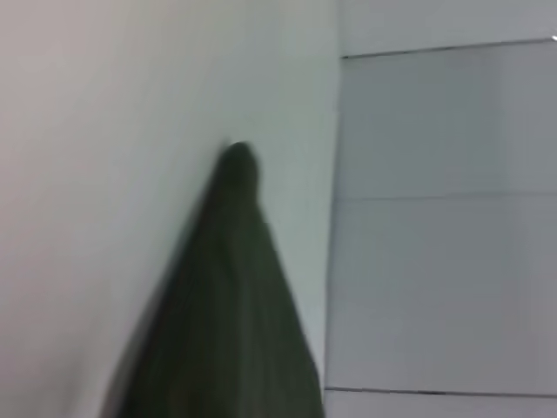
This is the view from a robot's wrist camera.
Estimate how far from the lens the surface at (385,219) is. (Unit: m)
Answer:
1.036 meters
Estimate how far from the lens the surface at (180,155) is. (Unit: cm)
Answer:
28.5 centimeters
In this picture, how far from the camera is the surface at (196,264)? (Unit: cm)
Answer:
29.7 centimeters
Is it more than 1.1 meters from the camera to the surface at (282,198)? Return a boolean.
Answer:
false
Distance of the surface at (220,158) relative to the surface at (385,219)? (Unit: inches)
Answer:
28.8 inches
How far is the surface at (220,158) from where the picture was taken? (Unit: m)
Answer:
0.351 meters
